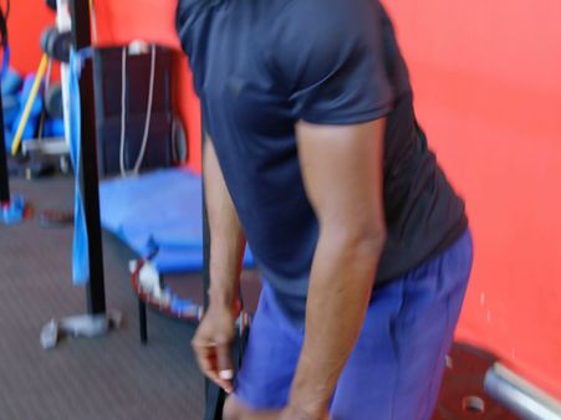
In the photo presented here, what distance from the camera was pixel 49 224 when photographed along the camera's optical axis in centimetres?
356

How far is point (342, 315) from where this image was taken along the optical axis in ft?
3.29

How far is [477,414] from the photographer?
75.6 inches

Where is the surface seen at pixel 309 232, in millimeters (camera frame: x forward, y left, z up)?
(1113, -39, -31)

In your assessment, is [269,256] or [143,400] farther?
[143,400]

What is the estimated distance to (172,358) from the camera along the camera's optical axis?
2.47m

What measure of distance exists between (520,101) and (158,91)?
2.18 metres

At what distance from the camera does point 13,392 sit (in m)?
2.27

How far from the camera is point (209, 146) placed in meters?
1.36

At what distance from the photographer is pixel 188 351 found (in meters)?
2.52

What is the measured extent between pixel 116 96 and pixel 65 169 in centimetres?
71

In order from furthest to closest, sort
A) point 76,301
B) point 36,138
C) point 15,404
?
point 36,138, point 76,301, point 15,404

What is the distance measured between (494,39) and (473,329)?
85 centimetres

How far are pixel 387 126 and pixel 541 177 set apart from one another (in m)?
1.27

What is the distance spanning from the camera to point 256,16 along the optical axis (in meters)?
0.93

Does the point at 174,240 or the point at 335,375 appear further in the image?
the point at 174,240

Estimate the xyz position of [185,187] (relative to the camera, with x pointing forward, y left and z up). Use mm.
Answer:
(3688, 427, 104)

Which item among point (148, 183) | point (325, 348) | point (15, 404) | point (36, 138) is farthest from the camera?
point (36, 138)

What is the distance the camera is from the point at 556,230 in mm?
2128

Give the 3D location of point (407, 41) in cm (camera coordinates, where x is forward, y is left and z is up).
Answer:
(245, -37, 50)

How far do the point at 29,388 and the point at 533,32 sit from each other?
166cm

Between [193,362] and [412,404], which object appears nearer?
[412,404]

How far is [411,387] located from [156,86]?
9.78ft
